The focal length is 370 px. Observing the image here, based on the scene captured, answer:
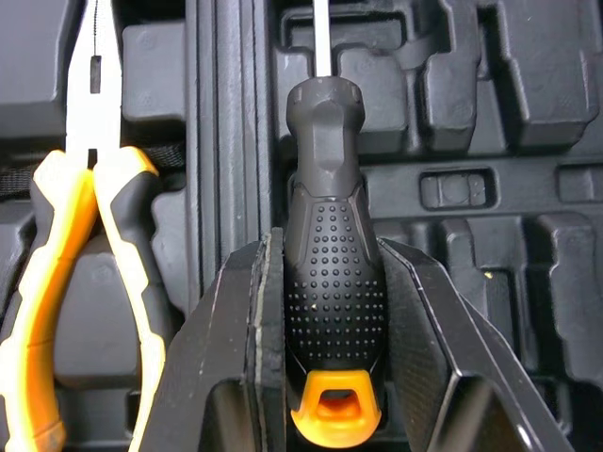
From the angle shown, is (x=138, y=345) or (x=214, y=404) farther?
(x=138, y=345)

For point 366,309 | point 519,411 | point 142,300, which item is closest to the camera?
point 519,411

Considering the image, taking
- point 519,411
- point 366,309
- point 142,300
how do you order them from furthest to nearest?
point 142,300 > point 366,309 > point 519,411

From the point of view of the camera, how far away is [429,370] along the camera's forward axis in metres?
0.060

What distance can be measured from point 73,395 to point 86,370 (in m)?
0.017

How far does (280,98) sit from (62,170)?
0.070 metres

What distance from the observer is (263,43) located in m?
0.113

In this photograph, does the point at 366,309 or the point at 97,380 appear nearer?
the point at 366,309

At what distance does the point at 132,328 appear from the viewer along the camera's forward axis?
10.6cm

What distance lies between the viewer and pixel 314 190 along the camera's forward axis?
82 millimetres

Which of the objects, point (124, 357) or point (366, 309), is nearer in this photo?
point (366, 309)

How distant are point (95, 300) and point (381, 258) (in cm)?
8.4

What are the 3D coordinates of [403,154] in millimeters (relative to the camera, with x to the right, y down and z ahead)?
(34, -23, 122)

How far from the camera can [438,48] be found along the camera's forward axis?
0.121m

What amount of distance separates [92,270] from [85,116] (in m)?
0.049

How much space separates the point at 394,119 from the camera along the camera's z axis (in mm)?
115

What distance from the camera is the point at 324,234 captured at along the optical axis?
8.0cm

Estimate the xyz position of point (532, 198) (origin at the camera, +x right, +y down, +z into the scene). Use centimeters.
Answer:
(7.5, -0.9, 12.0)

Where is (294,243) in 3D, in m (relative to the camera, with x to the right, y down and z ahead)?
(-0.002, 0.004, 0.081)

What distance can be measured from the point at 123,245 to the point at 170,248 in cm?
1.3

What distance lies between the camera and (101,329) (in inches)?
4.21

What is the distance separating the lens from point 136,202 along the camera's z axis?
0.110 metres
